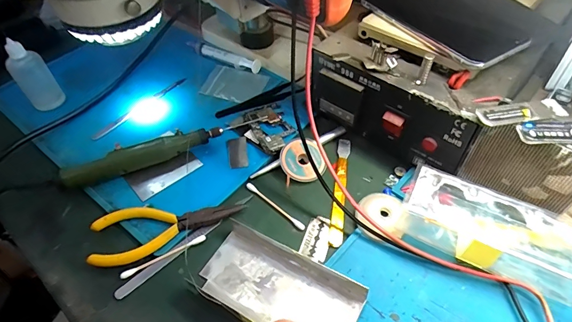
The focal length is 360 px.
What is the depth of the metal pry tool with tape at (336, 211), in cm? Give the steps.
Edges: (343, 139), (335, 247)
Real size ≈ 10.2 cm
Apparent size = √((343 - 335)² + (247 - 139)²) = 108 px
Depth = focal length × real size / apparent size = 360 × 10.2 / 108 = 34.0 cm
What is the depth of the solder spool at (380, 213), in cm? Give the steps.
Edges: (354, 214), (405, 214)
Real size ≈ 4.3 cm
Apparent size = 405 - 354 = 51 px
Depth = focal length × real size / apparent size = 360 × 4.3 / 51 = 30.4 cm
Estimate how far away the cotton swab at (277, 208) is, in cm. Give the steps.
Edges: (246, 183), (304, 229)
Real size ≈ 6.8 cm
Apparent size = √((304 - 246)² + (229 - 183)²) = 74 px
Depth = focal length × real size / apparent size = 360 × 6.8 / 74 = 33.1 cm
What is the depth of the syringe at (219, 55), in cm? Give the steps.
Edges: (186, 44), (261, 67)
Real size ≈ 10.2 cm
Apparent size = √((261 - 186)² + (67 - 44)²) = 78 px
Depth = focal length × real size / apparent size = 360 × 10.2 / 78 = 47.1 cm
